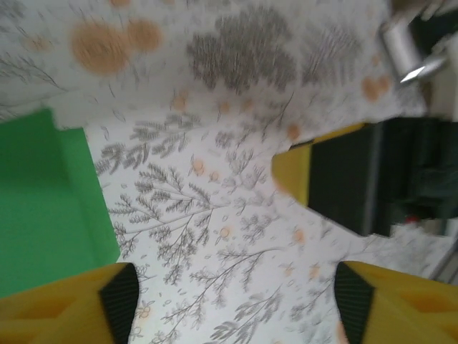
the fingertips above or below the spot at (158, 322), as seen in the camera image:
Above.
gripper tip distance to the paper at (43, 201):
176 mm.
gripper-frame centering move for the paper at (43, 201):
Left: 139 mm / down: 34 mm.
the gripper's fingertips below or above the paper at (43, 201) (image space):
Below.
